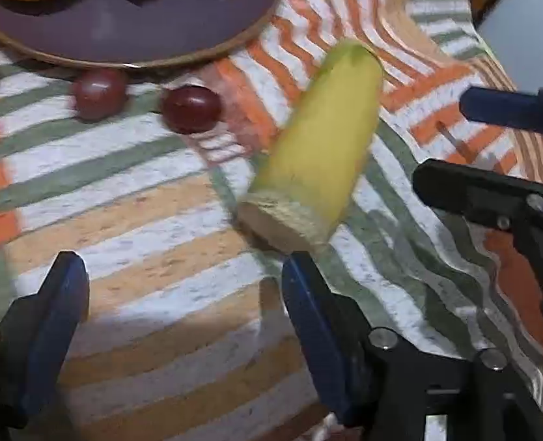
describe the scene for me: A striped orange, green and white cloth covers the surface, with a long yellow-green object and two small dark red round items on it. The edge of a dark purple dish shows at the top. Dark gripper parts reach in from the sides and bottom.
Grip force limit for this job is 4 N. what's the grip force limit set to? The grip force limit is 4 N.
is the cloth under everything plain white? No, the cloth is striped in orange, green and white.
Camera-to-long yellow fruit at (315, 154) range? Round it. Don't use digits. six inches
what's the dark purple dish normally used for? holding or serving food
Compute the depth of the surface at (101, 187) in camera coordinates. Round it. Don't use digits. six inches
